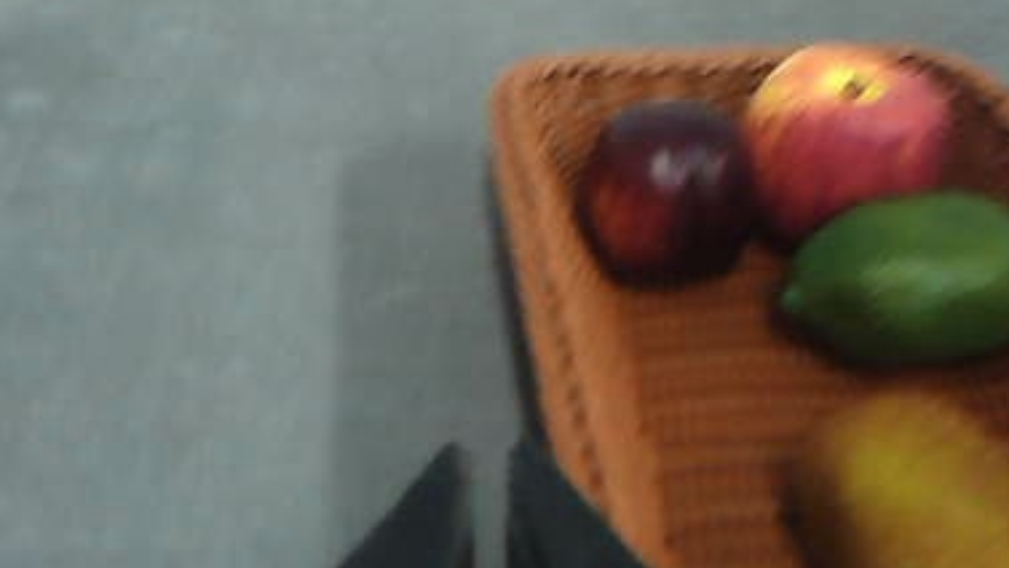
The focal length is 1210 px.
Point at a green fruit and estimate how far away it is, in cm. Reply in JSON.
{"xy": [919, 277], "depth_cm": 37.1}
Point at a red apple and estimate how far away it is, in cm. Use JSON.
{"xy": [849, 124], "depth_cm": 40.9}
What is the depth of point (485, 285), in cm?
44.9
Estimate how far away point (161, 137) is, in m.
0.529
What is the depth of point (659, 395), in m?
0.387
